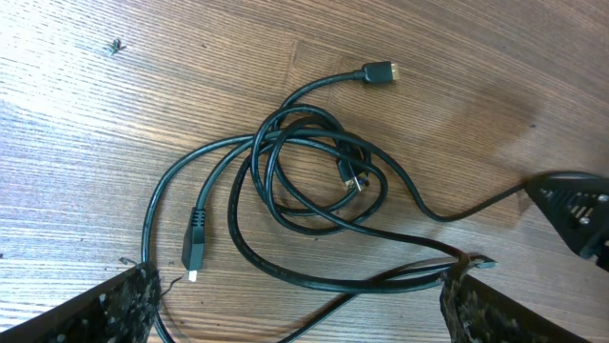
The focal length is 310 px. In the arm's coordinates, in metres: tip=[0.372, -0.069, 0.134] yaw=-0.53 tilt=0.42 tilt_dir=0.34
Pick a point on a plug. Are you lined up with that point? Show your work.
Plug: pixel (193, 244)
Spot straight below the gripper: (250, 190)
Gap right in the picture ≈ -0.042 m
Gap up in the picture ≈ -0.035 m
Picture right, in the arm's axes = (cos(yaw), sin(yaw)) = (cos(-0.53), sin(-0.53)) = (0.863, -0.506)
Picture up, in the arm's axes = (-sin(yaw), cos(yaw)) = (0.506, 0.863)
Move = gap right * picture right + gap up * picture up = -0.042 * (0.863, -0.506) + (-0.035) * (0.506, 0.863) = (-0.054, -0.009) m
New position = tip + move = (0.372, -0.069) + (-0.054, -0.009) = (0.318, -0.078) m
Distance to move = sqrt((-0.054)^2 + (-0.009)^2) = 0.055 m
Lined up (within 0.02 m)? 0.055 >= 0.02, so no
